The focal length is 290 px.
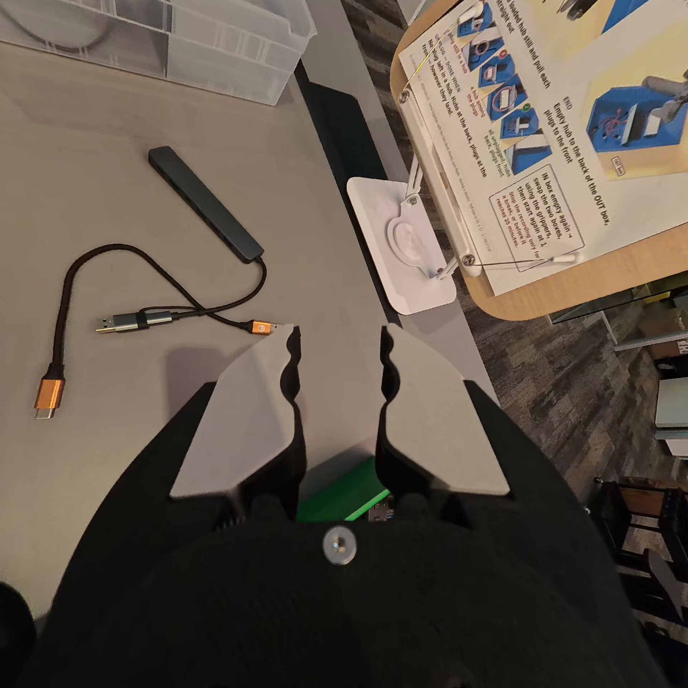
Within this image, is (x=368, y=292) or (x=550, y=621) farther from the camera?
(x=368, y=292)

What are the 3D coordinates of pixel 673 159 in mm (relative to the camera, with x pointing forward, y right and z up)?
(220, 251, 140)

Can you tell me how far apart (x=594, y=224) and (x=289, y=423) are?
1.035 feet

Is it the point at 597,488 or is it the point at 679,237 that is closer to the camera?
the point at 679,237

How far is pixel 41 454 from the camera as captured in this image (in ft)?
0.657

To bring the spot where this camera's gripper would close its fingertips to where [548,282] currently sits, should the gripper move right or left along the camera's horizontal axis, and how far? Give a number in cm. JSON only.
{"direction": "right", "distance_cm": 19.7}

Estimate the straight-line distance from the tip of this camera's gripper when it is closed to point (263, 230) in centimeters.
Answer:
24.9

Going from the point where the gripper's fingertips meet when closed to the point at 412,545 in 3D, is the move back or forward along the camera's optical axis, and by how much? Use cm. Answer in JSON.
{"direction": "back", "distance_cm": 9.5}

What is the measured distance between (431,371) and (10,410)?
0.280 metres

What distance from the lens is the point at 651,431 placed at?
9.609ft

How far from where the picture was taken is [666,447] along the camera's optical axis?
301.8 cm

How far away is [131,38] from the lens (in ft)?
0.897

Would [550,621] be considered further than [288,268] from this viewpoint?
No

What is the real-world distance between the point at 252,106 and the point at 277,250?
0.205m

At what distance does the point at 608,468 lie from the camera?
7.258 feet

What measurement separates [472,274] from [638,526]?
2335 millimetres

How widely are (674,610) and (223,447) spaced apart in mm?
1449

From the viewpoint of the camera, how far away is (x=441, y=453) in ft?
0.231

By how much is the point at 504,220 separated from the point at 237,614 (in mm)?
339

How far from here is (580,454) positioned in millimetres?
2045

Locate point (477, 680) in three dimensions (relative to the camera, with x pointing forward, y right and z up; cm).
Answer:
(3.7, 1.7, -4.3)

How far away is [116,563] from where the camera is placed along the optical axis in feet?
0.168

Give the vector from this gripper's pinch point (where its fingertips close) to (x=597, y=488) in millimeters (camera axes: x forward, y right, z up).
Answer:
(1896, 1797, -1032)

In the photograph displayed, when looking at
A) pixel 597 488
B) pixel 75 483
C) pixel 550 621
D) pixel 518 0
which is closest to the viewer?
pixel 550 621

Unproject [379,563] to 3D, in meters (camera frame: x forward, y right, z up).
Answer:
(0.048, 0.006, -0.036)

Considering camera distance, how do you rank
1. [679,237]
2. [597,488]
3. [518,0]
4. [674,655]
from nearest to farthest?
[679,237], [518,0], [674,655], [597,488]

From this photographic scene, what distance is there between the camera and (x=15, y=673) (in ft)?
0.536
